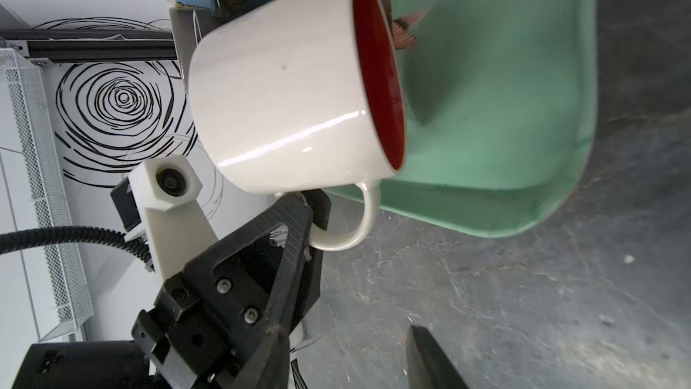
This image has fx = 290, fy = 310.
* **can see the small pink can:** Nope.
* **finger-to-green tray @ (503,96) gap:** 10.5 cm.
